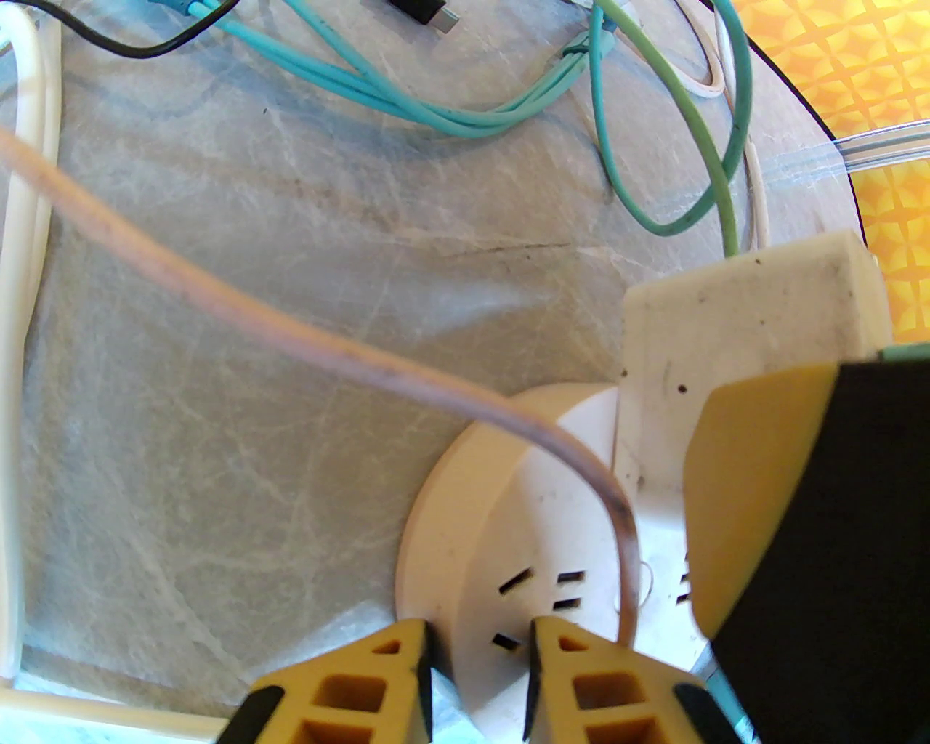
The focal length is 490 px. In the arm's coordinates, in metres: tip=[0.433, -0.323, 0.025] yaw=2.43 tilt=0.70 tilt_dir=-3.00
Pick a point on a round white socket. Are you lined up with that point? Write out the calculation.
Round white socket: pixel (508, 540)
Where the gripper would land if lowered vertically: (439, 613)
Offset right in the picture: about 0.009 m
Offset up in the picture: about 0.017 m
Picture right, in the arm's axes = (cos(yaw), sin(yaw)) = (cos(2.43), sin(2.43)) = (-0.757, 0.653)
Picture up, in the arm's axes = (-sin(yaw), cos(yaw)) = (-0.653, -0.757)
Move = offset right * picture right + offset up * picture up = 0.009 * (-0.757, 0.653) + 0.017 * (-0.653, -0.757) = (-0.018, -0.007) m
Target = tip + move = (0.433, -0.323) + (-0.018, -0.007) = (0.415, -0.330) m
Distance to move = sqrt((-0.018)^2 + (-0.007)^2) = 0.019 m
Lined up (within 0.02 m)? 0.019 < 0.02, so yes
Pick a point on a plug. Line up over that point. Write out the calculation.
Plug: pixel (434, 14)
Where the gripper would land if lowered vertically: (439, 613)
Offset right in the picture: about 0.003 m
Offset up in the picture: about 0.157 m
Picture right, in the arm's axes = (cos(yaw), sin(yaw)) = (cos(2.43), sin(2.43)) = (-0.757, 0.653)
Picture up, in the arm's axes = (-sin(yaw), cos(yaw)) = (-0.653, -0.757)
Move = offset right * picture right + offset up * picture up = 0.003 * (-0.757, 0.653) + 0.157 * (-0.653, -0.757) = (-0.105, -0.117) m
Target = tip + move = (0.433, -0.323) + (-0.105, -0.117) = (0.328, -0.440) m
Distance to move = sqrt((-0.105)^2 + (-0.117)^2) = 0.157 m
Already lined up (within 0.02 m)? 0.157 >= 0.02, so no
